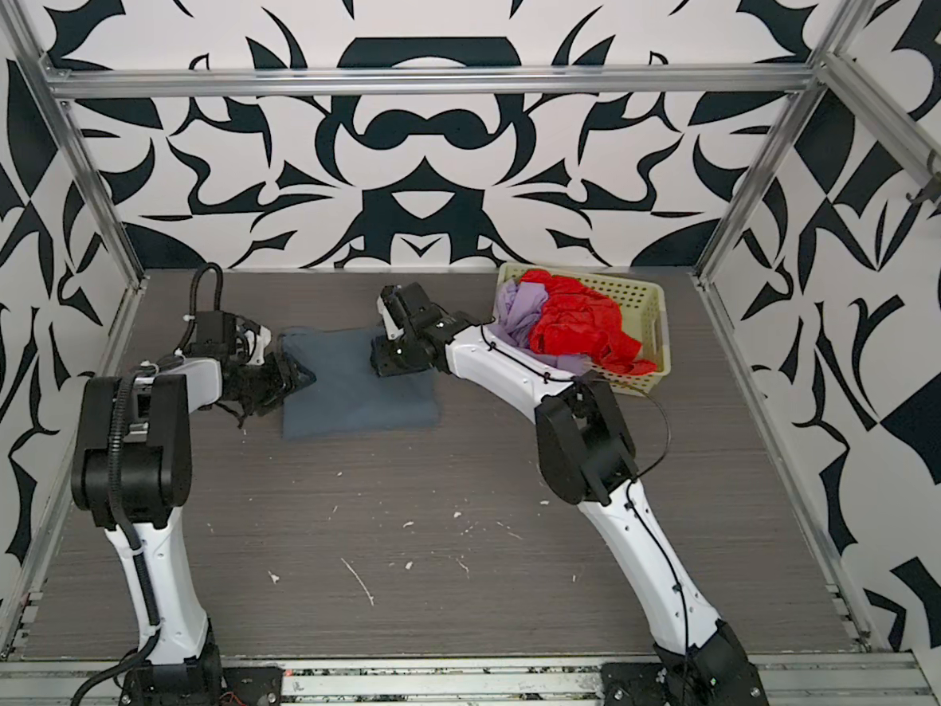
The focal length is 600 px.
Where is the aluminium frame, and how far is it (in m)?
(22, 698), 0.765 m
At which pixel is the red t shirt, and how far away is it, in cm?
(574, 320), 100.3 cm
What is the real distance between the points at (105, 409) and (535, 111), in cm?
81.1
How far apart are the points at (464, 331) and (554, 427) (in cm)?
20.8
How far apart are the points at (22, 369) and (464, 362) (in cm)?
68.1
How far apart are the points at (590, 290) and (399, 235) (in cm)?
38.6
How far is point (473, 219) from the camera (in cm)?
118.6
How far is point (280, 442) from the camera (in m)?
0.99
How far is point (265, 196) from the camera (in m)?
1.15
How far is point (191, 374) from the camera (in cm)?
69.1
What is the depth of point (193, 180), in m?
1.11
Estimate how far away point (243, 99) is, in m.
1.00
